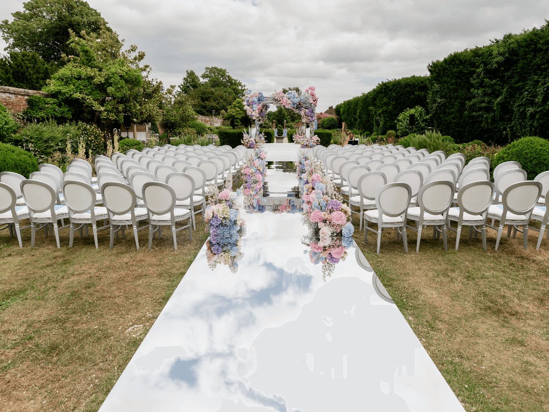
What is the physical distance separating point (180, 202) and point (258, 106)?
178 inches

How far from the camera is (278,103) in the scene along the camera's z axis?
9.60 metres

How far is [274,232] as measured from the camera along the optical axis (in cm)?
493

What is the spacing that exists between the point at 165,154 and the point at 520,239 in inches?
313

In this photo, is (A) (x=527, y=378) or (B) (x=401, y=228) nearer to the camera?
(A) (x=527, y=378)

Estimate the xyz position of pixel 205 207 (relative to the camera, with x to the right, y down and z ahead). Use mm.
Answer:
(-1375, 21, 6696)

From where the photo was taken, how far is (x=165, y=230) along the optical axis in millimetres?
6071

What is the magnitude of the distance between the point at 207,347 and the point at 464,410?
5.15 ft

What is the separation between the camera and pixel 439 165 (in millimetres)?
6685

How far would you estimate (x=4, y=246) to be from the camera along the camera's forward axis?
5187 millimetres

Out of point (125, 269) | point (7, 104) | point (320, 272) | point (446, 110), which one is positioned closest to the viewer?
point (320, 272)

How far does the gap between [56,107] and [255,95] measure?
391 inches

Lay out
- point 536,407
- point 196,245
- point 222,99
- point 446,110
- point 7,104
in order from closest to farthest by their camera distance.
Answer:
1. point 536,407
2. point 196,245
3. point 7,104
4. point 446,110
5. point 222,99

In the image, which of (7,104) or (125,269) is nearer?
(125,269)

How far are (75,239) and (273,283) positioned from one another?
3.94m

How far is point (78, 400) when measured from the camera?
2170 millimetres

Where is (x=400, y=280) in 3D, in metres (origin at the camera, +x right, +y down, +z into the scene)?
(1.45, 0.86, 3.84)

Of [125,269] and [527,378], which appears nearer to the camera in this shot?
[527,378]

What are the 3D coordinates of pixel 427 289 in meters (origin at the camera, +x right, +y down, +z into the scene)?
(1.67, 0.91, 3.63)

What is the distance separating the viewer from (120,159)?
7918 millimetres

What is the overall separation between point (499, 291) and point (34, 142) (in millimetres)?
12529

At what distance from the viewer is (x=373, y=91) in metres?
23.7

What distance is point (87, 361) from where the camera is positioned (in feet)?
8.38
